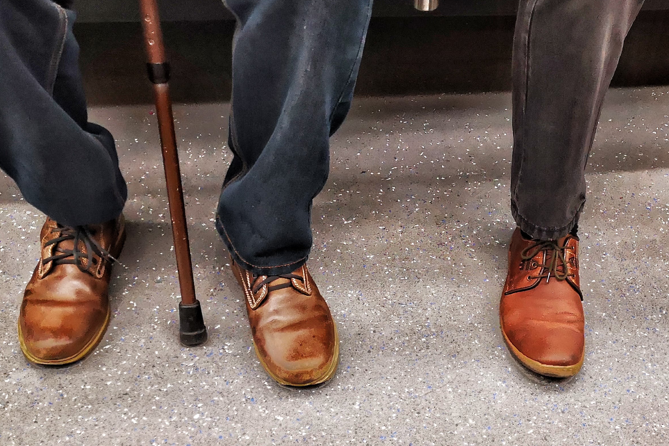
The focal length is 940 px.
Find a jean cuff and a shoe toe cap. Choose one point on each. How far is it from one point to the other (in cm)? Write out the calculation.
Jean cuff: at (258, 265), depth ≈ 113.2 cm
Shoe toe cap: at (59, 331), depth ≈ 110.0 cm
Offset across the image ≈ 24.1 cm
Depth offset = 113.2 − 110.0 = 3.2 cm
Distance = √(offset across the image² + depth offset²) = √(24.1² + 3.2²) = 24.3 cm
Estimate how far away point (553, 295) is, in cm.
117.8
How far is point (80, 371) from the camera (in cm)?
110.4
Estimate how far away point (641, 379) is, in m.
1.13
